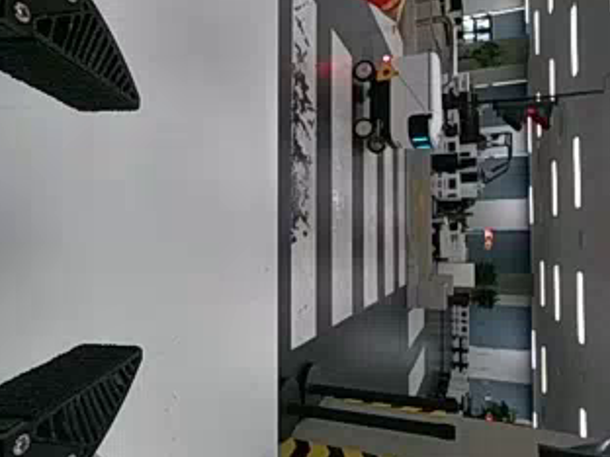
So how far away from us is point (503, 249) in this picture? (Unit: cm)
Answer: Point (503, 249) is at a depth of 1177.7 cm.
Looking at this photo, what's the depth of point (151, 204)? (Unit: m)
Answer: Point (151, 204) appears at a camera distance of 0.358 m.
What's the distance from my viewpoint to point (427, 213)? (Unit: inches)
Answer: From where the picture was taken, point (427, 213) is about 294.8 in away.
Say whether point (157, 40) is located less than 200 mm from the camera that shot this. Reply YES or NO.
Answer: NO
